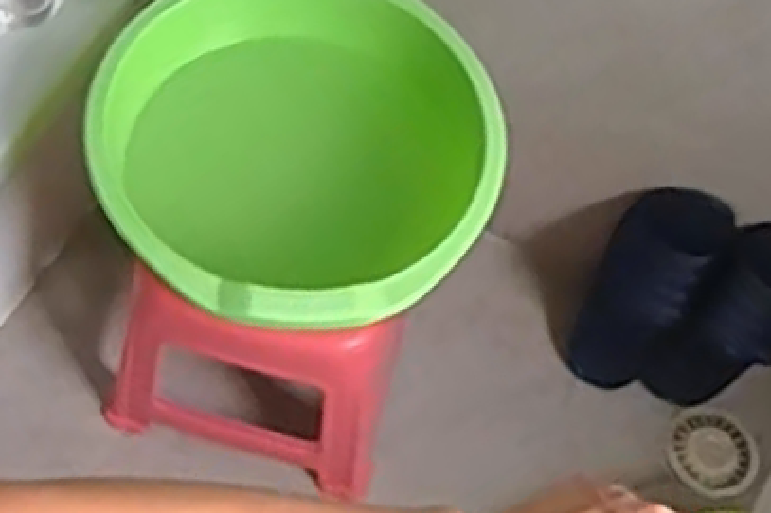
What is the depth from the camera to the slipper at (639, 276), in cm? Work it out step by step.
Edge pixels: (700, 191), (584, 383)
Physical size parallel to the image plane: about 27.1 cm
Apparent size = sqrt((700 - 584)^2 + (383 - 191)^2) = 224 px
Focal length: about 1170 px
Depth = focal length * physical size / apparent size = 1170 * 27.1 / 224 = 141.5 cm
